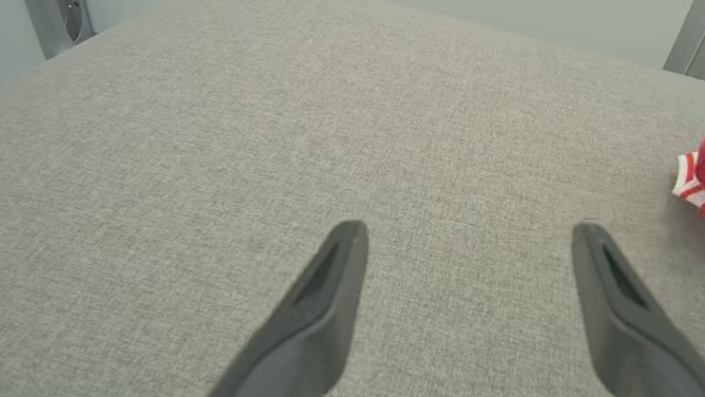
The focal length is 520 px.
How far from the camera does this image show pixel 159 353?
197 mm

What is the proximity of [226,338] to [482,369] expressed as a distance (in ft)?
0.314

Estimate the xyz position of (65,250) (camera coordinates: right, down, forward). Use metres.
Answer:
(-0.113, 0.021, 0.230)

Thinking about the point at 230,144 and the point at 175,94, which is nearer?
the point at 230,144

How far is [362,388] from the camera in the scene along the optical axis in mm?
186

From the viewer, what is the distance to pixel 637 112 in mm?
330

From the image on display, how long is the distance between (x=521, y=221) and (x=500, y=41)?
0.230 m

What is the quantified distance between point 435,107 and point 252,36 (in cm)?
14.9

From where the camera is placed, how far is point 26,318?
0.208 meters

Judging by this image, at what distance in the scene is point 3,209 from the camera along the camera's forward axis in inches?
9.79

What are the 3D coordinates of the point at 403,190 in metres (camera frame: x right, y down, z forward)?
(0.026, -0.004, 0.256)

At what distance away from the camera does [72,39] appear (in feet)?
3.251

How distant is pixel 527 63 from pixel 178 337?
306 mm

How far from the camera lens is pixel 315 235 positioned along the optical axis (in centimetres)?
23.4

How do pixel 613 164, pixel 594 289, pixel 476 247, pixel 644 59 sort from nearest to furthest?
pixel 594 289, pixel 476 247, pixel 613 164, pixel 644 59

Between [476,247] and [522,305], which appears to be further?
[476,247]

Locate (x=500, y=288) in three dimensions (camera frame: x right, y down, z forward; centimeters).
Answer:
(6.3, 3.8, 21.2)

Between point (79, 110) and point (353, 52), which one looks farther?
point (353, 52)

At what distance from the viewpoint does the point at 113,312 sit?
0.209m

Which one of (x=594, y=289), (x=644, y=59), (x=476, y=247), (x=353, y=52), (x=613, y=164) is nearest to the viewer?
(x=594, y=289)

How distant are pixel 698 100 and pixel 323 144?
11.51 inches

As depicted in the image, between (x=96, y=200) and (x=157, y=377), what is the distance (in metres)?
0.098

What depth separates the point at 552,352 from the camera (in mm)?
191
